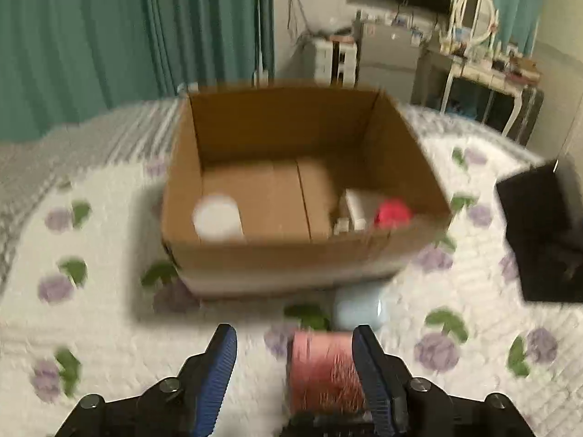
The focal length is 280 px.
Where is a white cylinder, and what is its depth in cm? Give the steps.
Location: (217, 219)
Edges: (192, 222), (239, 215)
Apparent span = √((239 - 192)² + (222 - 215)²) = 48 px
True span ≈ 3.2 cm
Depth = focal length · true span / apparent span = 280 · 3.2 / 48 = 18.7 cm
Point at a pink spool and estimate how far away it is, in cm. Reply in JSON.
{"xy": [323, 372], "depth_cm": 20.2}
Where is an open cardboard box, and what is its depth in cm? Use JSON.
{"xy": [303, 263], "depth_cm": 19.2}
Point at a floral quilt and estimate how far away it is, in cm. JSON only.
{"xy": [75, 267], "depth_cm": 23.4}
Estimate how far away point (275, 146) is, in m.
0.320
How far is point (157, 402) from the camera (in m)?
0.068
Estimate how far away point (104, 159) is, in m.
0.332
